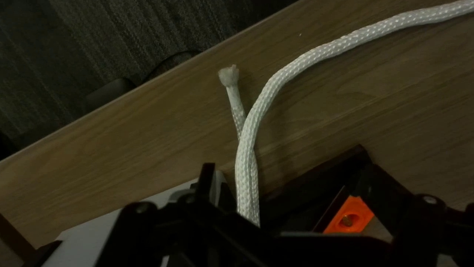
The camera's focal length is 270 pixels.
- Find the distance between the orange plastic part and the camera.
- 11.7 in
